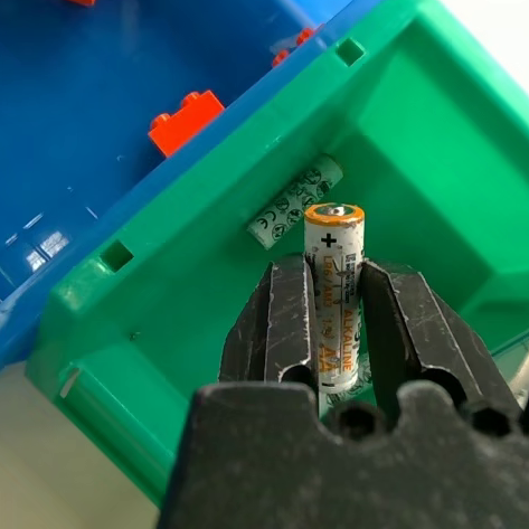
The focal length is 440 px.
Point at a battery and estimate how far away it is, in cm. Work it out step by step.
Position in the image: (332, 285)
Edge pixels: (334, 202), (334, 396)
Apparent size = 396 - 202 = 194 px
Actual size ~ 5.1 cm
Depth = focal length * actual size / apparent size = 440 * 5.1 / 194 = 11.6 cm
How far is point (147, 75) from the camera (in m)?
0.21
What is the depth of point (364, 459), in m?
0.05
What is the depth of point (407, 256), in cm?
21.4
